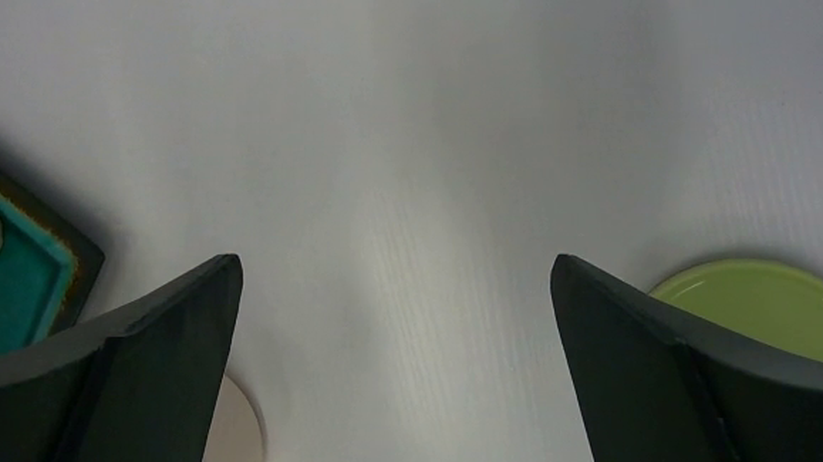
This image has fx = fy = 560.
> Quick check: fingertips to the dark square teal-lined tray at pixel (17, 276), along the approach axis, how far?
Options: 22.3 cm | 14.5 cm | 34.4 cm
14.5 cm
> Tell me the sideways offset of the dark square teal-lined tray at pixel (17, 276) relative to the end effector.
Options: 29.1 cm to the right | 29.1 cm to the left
29.1 cm to the left
